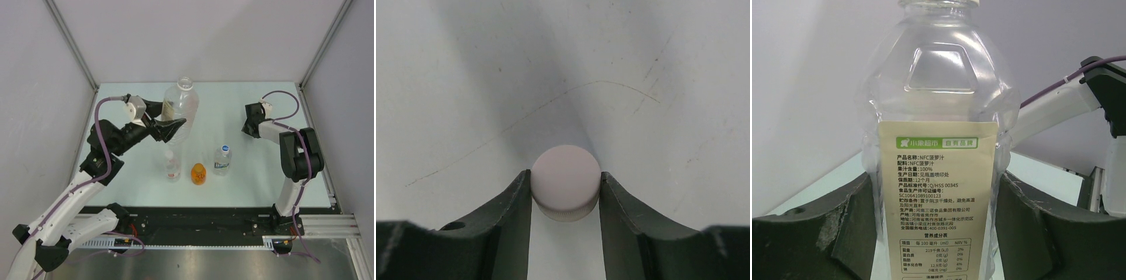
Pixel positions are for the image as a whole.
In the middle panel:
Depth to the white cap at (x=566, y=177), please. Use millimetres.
140 millimetres
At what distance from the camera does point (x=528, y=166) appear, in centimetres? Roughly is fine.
16 centimetres
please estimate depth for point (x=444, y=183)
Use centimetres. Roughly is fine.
17 centimetres
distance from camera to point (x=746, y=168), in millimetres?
145 millimetres
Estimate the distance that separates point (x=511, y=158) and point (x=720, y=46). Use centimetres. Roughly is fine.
13 centimetres
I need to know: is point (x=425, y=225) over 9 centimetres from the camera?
Yes
